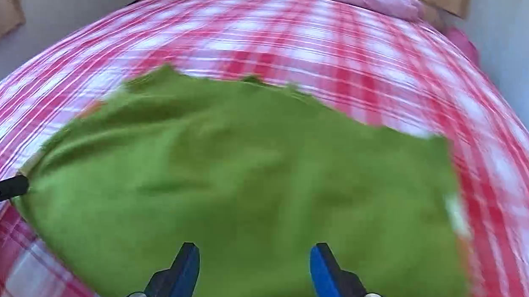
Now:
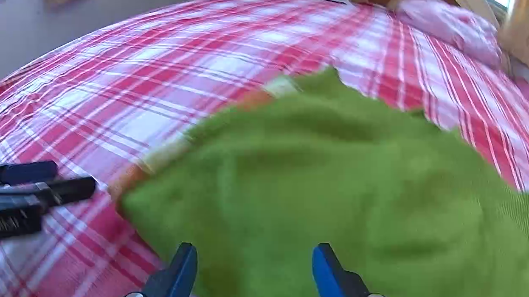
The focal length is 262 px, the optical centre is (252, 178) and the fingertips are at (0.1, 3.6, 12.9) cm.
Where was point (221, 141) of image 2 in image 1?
[61, 145]
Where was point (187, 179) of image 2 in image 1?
[42, 180]
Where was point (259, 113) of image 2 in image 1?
[89, 119]
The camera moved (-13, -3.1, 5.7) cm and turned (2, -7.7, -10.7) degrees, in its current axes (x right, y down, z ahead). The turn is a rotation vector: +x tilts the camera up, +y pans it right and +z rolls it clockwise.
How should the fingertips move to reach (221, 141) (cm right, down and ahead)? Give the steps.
Match in image 1: (61, 145)
Lens distortion: too large to triangulate
Depth by eye ≈ 17.5 cm
Right of the camera = (x - centre x) * depth / focal length = (221 - 252) * 17.5 / 262 = -2.1 cm
Down from the camera = (y - centre y) * depth / focal length = (141 - 178) * 17.5 / 262 = -2.5 cm
From the fingertips = (right, down, depth) - fingertips = (-2.1, -2.5, 17.5) - (0.1, 3.6, 12.9) = (-2.2, -6.1, 4.6) cm
Between the fingers? no
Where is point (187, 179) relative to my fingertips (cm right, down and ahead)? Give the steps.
Match in image 1: (42, 180)
Lens distortion: too large to triangulate
Depth by eye ≈ 15.7 cm
Right of the camera = (x - centre x) * depth / focal length = (187 - 252) * 15.7 / 262 = -3.9 cm
Down from the camera = (y - centre y) * depth / focal length = (179 - 178) * 15.7 / 262 = 0.1 cm
From the fingertips = (right, down, depth) - fingertips = (-3.9, 0.1, 15.7) - (0.1, 3.6, 12.9) = (-4.0, -3.5, 2.8) cm
Between the fingers? no
